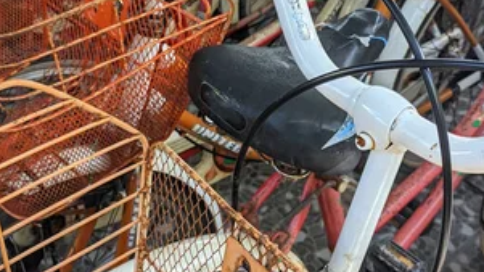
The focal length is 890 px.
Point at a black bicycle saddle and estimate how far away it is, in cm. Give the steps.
Pixel: (277, 74)
Endpoints: (195, 103), (378, 57)
Apparent size = sqrt((378 - 195)^2 + (103 - 57)^2) = 189 px
True size ≈ 22.0 cm
Distance from the camera = focal length * true size / apparent size = 890 * 22.0 / 189 = 103.6 cm
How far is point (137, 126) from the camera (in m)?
1.150
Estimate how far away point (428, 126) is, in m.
0.834
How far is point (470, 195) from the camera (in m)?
1.893
